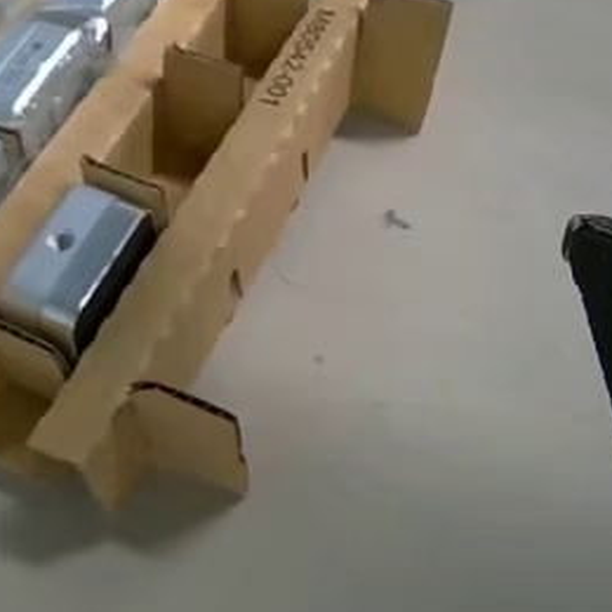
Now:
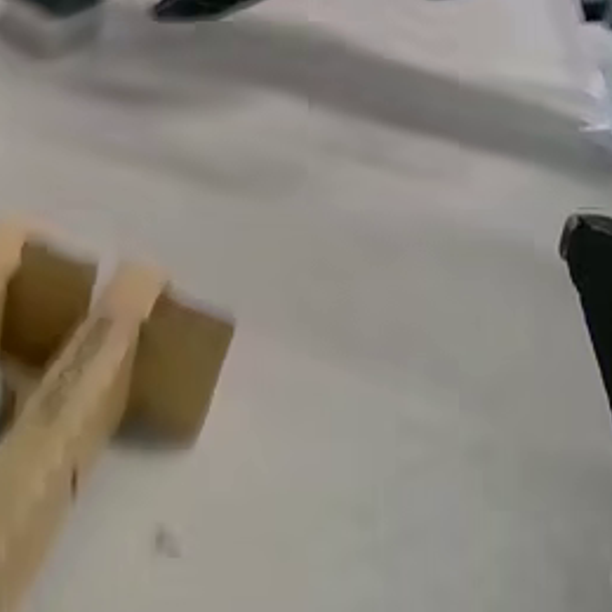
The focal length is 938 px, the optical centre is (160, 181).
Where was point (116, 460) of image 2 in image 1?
[343, 146]
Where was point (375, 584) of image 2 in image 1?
hidden
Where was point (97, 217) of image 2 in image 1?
out of view
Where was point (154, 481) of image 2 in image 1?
[382, 164]
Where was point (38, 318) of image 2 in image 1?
[258, 24]
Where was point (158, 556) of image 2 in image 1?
[390, 226]
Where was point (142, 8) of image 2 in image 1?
out of view
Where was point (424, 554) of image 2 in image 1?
out of view
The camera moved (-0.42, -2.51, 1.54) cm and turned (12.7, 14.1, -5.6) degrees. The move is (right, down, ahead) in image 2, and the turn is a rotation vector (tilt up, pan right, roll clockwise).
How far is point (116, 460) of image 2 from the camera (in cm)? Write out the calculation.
Same point in image 1: (343, 146)
Lens distortion: small
Corrected for the turn = (343, 146) rotated by (-12.7, -14.1, 5.6) degrees = (103, 362)
Parallax in y = 362 − 460 = -98 px
Pixels from centre = 362 − 181 = 181 px
Depth = (focal length × move down − pixels from centre × move ahead) / parallax = (938 × (-2.51) − 181 × 1.54) / (-98) = (-2354.38 − 278.74) / (-98) = -2633.12 / (-98) = 26.9 cm
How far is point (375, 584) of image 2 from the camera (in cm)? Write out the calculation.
Same point in image 1: hidden, so can't triangulate
Depth by eye ≈ 25.5 cm
